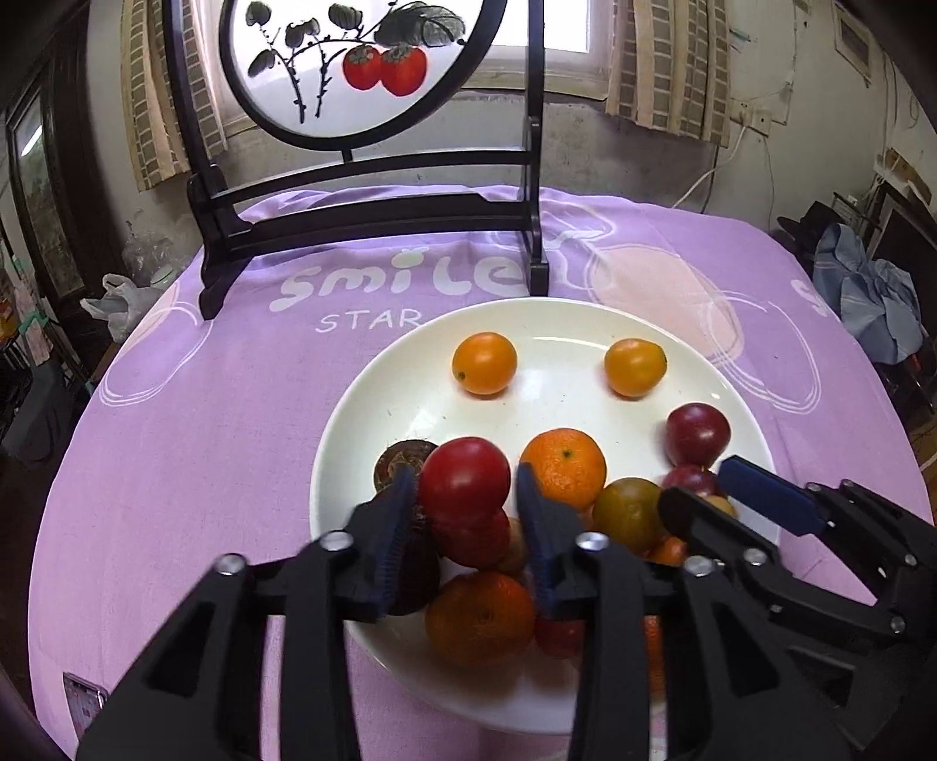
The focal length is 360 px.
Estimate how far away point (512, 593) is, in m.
0.121
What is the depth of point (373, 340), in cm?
26.0
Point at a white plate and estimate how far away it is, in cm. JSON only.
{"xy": [404, 394], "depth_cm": 21.8}
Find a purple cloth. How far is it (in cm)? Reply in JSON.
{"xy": [187, 463], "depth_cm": 19.7}
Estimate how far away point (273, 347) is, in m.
0.264
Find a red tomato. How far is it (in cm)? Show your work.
Position in the image: (467, 474)
Edge pixels: (419, 482), (510, 482)
Size in pixels = 510 - 419 = 91 px
True size: about 2.9 cm
Depth = focal length * true size / size in pixels = 360 * 2.9 / 91 = 11.5 cm
